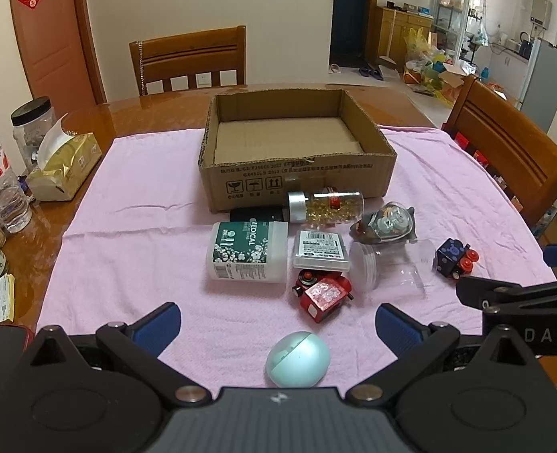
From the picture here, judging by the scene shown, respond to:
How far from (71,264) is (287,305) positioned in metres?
0.284

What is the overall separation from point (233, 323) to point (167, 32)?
219.8 centimetres

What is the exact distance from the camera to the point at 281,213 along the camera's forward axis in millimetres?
383

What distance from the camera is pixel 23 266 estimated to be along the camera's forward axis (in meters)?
0.317

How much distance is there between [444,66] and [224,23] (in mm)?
2480

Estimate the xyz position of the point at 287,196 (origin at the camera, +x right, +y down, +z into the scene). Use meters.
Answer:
(0.011, -0.037, 0.363)

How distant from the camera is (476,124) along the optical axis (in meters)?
0.583

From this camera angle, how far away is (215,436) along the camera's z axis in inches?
1.76

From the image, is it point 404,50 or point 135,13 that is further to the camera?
point 404,50

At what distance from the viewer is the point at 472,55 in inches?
124.67

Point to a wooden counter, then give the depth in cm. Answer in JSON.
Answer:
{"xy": [82, 125], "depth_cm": 60.9}

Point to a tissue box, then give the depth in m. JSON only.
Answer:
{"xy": [64, 168], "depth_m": 0.390}

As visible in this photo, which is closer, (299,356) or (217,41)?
(299,356)

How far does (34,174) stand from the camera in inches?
14.68

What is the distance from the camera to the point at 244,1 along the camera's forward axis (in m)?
1.630

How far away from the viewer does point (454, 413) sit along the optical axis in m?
0.045

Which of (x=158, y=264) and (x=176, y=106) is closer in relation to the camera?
(x=158, y=264)

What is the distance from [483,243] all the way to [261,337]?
1.079 feet

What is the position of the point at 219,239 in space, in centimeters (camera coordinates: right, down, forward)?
(-6.1, 1.3, 30.7)
